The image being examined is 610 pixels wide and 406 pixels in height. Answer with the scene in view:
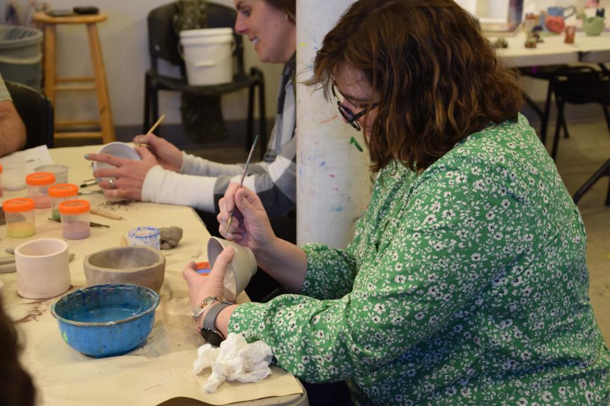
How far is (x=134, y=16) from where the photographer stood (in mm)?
4988

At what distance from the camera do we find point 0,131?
2.29m

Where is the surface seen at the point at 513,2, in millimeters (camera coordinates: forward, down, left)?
(4484, -1300, -1349)

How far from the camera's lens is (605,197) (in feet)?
14.7

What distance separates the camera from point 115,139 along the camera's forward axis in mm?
5105

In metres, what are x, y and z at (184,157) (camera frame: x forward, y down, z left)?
(2.32, -0.15, 0.40)

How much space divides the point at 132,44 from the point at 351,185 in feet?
12.0

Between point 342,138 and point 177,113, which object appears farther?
point 177,113

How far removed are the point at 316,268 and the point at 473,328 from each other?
18.5 inches

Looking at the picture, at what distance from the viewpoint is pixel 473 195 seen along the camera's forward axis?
113 cm

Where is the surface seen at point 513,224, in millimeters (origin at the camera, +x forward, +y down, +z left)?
(1149, 36, -345)

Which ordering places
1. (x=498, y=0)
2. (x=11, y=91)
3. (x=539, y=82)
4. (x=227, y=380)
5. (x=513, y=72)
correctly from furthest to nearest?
(x=539, y=82) > (x=498, y=0) > (x=11, y=91) > (x=513, y=72) > (x=227, y=380)

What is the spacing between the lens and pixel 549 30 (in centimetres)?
436

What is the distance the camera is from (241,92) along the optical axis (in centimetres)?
544

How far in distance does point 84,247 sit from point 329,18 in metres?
0.82

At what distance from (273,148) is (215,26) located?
2925mm

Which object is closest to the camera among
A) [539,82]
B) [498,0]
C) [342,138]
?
[342,138]

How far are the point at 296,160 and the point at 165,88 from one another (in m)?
2.85

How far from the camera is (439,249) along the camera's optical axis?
112cm

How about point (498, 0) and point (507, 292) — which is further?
point (498, 0)

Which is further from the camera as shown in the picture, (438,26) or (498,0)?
(498,0)

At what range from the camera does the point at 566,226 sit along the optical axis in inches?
49.3

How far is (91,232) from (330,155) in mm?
641
